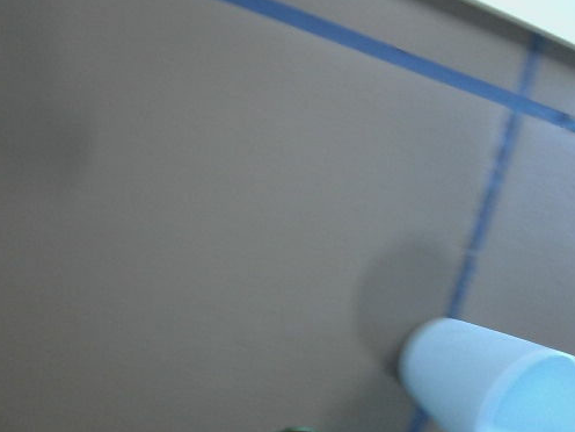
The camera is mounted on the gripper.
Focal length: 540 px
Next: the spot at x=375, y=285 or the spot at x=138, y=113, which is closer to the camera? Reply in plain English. Comparing how far the spot at x=375, y=285 and the spot at x=138, y=113 are from the camera, the nearer is the spot at x=138, y=113.
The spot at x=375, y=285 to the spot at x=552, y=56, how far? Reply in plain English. Going straight from the spot at x=375, y=285 to the spot at x=552, y=56 covers 19.5cm.
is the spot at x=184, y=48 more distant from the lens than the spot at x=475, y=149 no
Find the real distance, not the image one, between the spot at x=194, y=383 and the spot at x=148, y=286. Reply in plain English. A string stretched from the spot at x=194, y=383 to the spot at x=148, y=286 would measure 6.2cm.
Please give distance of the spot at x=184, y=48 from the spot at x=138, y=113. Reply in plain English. A string stretched from the spot at x=184, y=48 to the spot at x=138, y=113 would measure 4.0cm.
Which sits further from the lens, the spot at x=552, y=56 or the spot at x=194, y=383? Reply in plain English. For the spot at x=194, y=383 versus the spot at x=552, y=56, the deeper object is the spot at x=552, y=56.
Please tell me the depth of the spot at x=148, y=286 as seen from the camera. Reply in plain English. From the lens, the spot at x=148, y=286 is about 27.9cm away.
